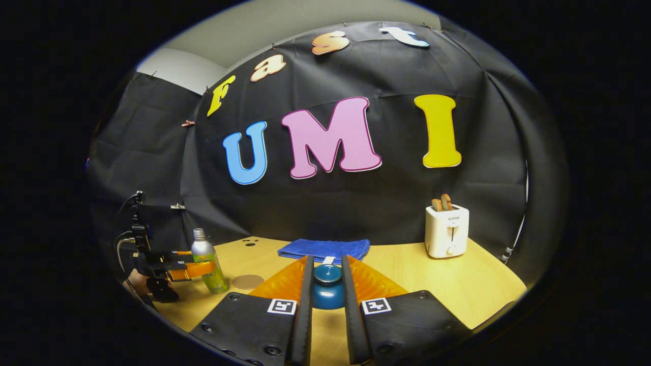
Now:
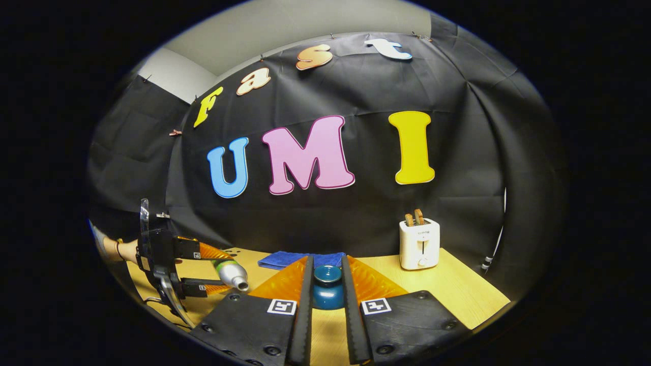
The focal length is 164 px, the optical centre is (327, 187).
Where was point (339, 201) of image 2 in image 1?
[365, 185]
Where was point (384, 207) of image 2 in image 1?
[412, 191]
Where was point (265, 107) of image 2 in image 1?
[283, 90]
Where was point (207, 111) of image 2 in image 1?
[221, 99]
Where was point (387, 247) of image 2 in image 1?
[413, 234]
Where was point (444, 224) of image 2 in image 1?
[472, 210]
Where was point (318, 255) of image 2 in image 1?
[340, 243]
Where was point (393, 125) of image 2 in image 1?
[419, 108]
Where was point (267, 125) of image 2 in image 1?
[286, 108]
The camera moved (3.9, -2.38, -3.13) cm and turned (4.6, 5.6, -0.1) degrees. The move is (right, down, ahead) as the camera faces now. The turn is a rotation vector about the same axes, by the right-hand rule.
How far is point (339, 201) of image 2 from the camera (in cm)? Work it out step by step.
In image 1: (365, 185)
Lens distortion: small
Without the rotation = (365, 185) rotated by (-4.6, -5.6, 0.1) degrees = (348, 198)
Parallax in x = 348 - 339 = 9 px, too small to triangulate
Depth by eye ≈ 67.4 cm
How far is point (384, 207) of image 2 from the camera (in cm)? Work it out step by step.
In image 1: (412, 191)
Lens distortion: too large to triangulate
Depth by eye ≈ 62.7 cm
